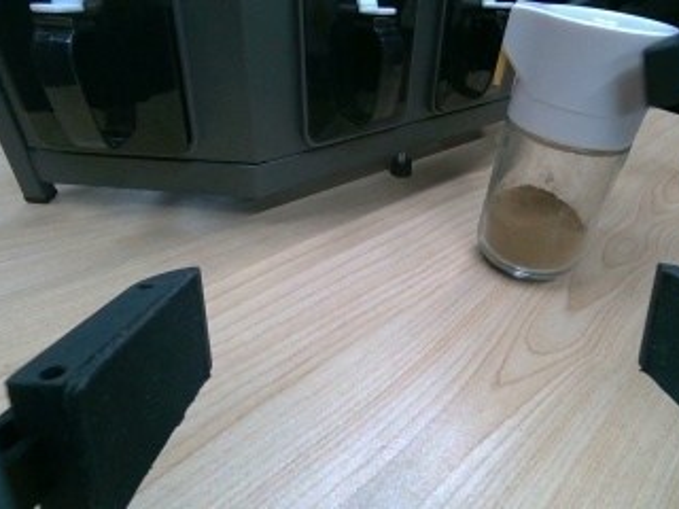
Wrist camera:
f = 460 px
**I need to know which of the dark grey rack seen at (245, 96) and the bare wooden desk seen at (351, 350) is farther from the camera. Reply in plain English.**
My answer is the dark grey rack.

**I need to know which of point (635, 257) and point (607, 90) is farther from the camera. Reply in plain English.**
My answer is point (635, 257).

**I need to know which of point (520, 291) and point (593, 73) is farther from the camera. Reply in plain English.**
My answer is point (520, 291).

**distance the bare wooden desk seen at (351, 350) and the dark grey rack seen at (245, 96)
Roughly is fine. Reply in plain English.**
It's about 142 millimeters.

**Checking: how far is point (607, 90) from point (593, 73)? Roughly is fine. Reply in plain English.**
Looks like 11 millimeters.

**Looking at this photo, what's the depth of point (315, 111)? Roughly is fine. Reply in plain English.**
Its depth is about 271 millimeters.

